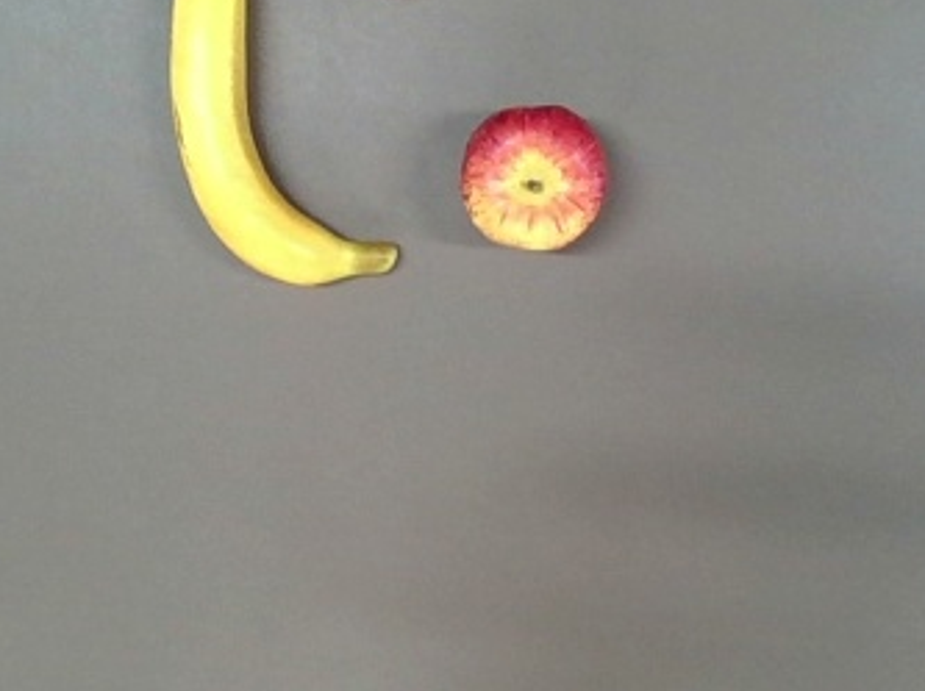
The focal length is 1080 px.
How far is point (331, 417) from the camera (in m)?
0.621
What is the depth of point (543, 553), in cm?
63.6
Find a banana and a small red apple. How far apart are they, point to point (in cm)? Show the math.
Banana: at (254, 217), depth: about 56.2 cm
Small red apple: at (537, 162), depth: about 52.4 cm
Offset across the image: about 14.7 cm
Depth offset = 56.2 - 52.4 = 3.8 cm
Distance = sqrt(offset across the image^2 + depth offset^2) = sqrt(14.7^2 + 3.8^2) = 15.2 cm
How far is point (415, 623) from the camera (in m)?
0.649
